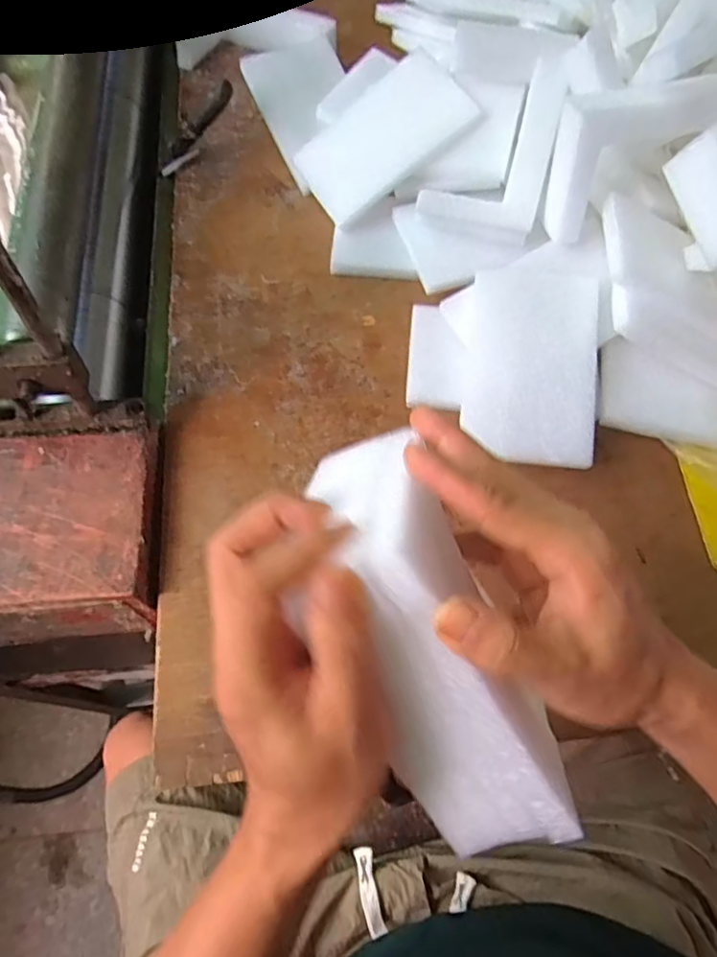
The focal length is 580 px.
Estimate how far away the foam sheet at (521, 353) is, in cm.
50.4
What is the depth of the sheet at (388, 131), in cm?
62.0
